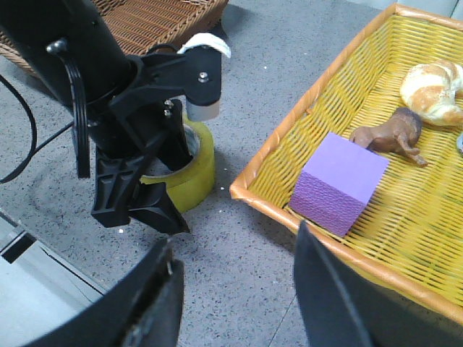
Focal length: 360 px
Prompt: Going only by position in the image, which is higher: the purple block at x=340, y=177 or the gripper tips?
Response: the purple block at x=340, y=177

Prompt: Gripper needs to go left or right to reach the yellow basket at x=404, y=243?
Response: right

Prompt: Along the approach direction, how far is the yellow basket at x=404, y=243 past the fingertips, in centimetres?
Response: approx. 19.3 cm

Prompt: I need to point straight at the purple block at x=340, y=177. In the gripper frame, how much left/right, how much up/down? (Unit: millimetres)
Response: right: 91 mm, down: 47 mm

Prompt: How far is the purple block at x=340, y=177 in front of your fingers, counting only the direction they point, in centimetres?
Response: approx. 18.6 cm

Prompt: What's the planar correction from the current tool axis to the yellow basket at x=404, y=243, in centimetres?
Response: right: 16.0 cm, down: 11.7 cm

